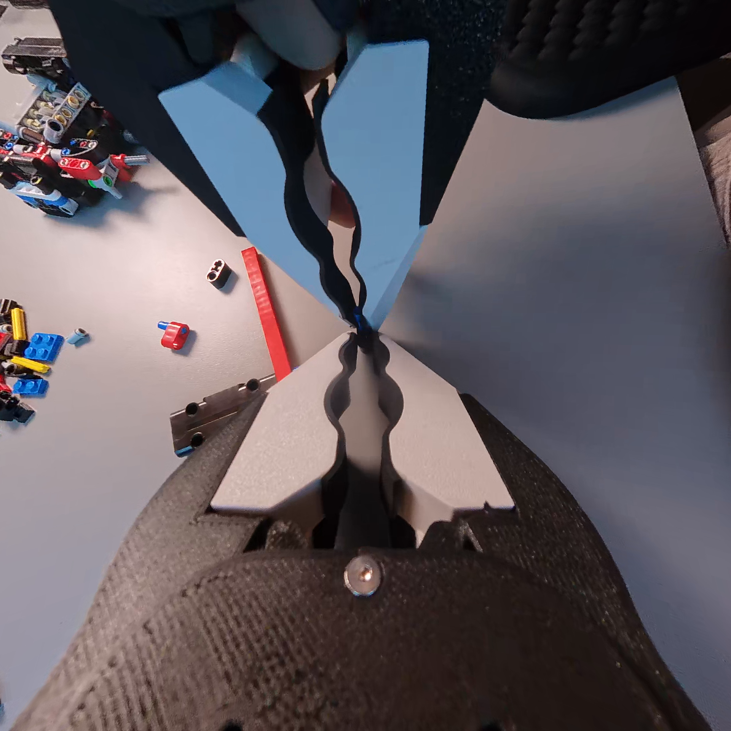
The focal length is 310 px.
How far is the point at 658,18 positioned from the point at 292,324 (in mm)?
269

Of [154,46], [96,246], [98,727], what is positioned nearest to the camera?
[98,727]

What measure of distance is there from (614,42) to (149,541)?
0.994 feet

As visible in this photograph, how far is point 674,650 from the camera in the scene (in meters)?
0.108

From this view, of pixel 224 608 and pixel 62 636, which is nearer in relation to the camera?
pixel 224 608

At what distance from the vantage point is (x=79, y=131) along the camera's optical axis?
0.682 feet

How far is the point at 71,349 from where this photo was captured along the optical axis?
18.0 cm

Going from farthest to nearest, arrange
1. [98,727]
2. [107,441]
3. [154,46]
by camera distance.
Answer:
[107,441] > [154,46] > [98,727]

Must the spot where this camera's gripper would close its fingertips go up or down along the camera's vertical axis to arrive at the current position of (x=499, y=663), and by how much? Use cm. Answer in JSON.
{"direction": "down", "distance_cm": 5.5}

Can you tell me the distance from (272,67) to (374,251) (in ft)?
0.182

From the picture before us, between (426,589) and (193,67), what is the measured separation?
11.4cm

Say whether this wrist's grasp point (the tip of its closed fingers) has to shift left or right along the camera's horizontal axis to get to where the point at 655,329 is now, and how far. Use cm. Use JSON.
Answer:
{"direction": "right", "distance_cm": 13.5}

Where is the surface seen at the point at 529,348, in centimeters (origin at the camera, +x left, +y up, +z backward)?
(-7.9, 0.8, -14.8)

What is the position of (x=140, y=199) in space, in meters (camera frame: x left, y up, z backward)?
(0.155, 0.114, -0.211)

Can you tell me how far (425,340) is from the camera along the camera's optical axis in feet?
0.511

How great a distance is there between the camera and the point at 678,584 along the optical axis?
0.373 ft

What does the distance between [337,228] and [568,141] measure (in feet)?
0.478

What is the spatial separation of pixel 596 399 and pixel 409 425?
105 millimetres

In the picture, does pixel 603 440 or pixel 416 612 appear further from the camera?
pixel 603 440

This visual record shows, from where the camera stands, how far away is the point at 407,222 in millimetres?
93

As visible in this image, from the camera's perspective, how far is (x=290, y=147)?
3.25 inches

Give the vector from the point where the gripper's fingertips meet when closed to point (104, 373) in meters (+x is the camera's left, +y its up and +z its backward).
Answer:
(0.147, -0.019, -0.020)

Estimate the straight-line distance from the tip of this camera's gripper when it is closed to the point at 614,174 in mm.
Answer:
167

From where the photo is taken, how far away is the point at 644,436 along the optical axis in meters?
0.130

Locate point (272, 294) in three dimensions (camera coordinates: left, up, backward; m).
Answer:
(0.053, 0.040, -0.175)

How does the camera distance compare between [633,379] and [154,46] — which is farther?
[633,379]

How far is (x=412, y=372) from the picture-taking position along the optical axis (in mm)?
106
